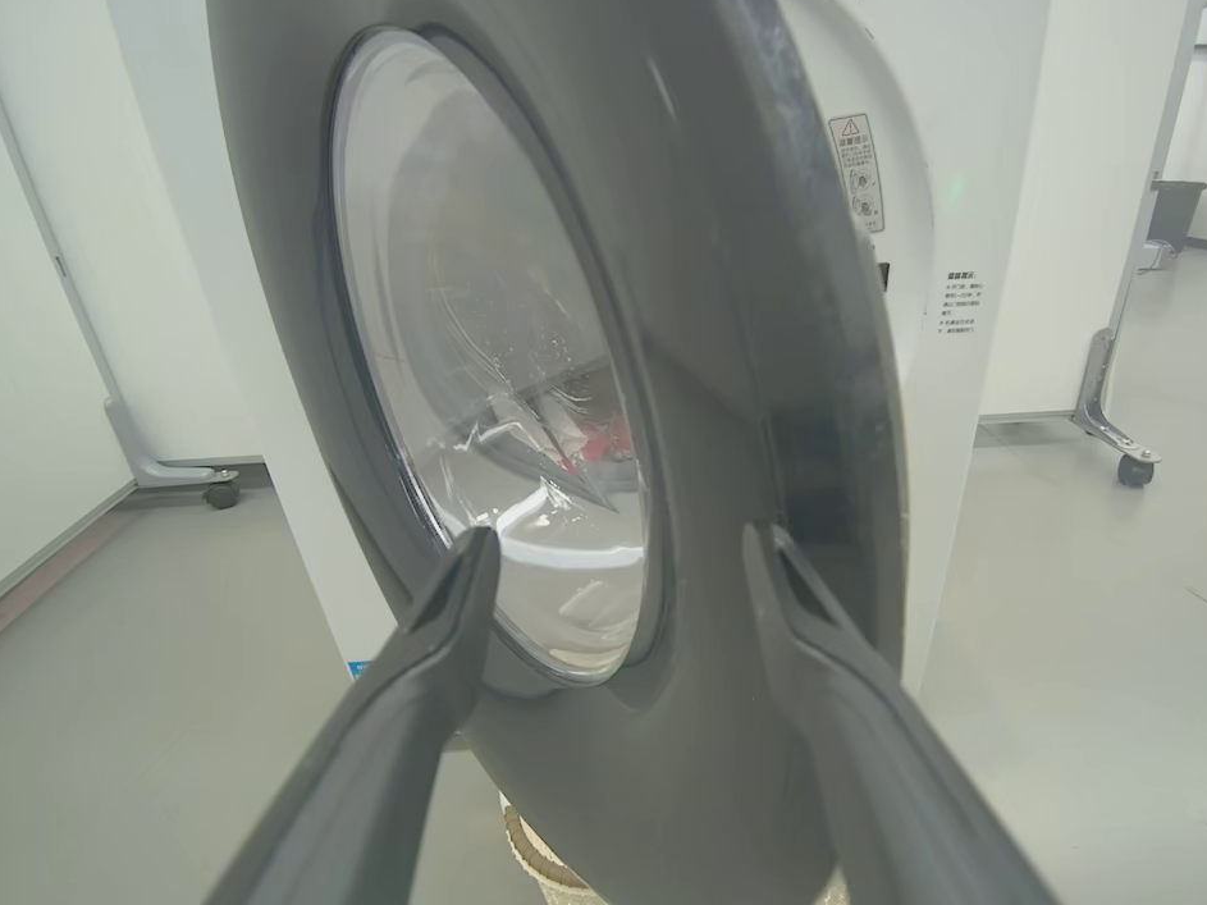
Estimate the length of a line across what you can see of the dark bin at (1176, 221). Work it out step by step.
Actual size ≈ 27.7 cm
Endpoints: (1174, 251), (1179, 181)
Size in the image = sqrt((1179 - 1174)^2 + (251 - 181)^2) = 70 px
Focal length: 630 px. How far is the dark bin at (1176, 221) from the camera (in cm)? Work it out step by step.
Distance from the camera = focal length * actual size / size in the image = 630 * 27.7 / 70 = 249.3 cm
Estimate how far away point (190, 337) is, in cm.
102.0
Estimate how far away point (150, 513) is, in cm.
114.7
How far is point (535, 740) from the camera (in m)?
0.28
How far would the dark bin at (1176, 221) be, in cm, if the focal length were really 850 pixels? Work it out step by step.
Distance from the camera = focal length * actual size / size in the image = 850 * 27.7 / 70 = 336.4 cm
